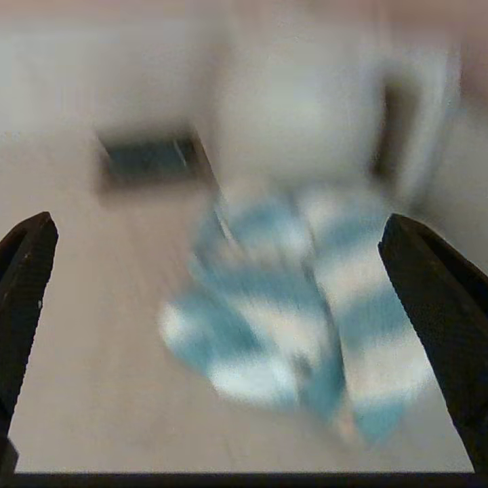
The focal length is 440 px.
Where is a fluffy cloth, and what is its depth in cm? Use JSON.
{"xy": [285, 324], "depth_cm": 29.0}
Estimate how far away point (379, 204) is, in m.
0.299
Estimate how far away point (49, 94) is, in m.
0.603
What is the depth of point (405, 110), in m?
0.317
